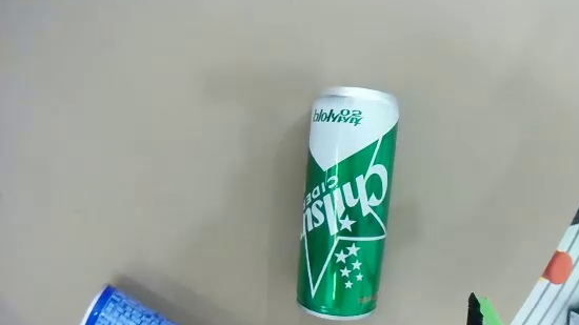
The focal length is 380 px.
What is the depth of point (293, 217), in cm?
25.4
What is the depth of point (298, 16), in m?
0.234
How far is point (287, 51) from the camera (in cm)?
23.7
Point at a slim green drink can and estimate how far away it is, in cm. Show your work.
Pixel: (354, 120)
Edge pixels: (334, 319), (358, 88)
Size in the image = sqrt((358 - 334)^2 + (319 - 88)^2) = 232 px
Actual size ≈ 13.3 cm
Distance = focal length * actual size / size in the image = 380 * 13.3 / 232 = 21.8 cm
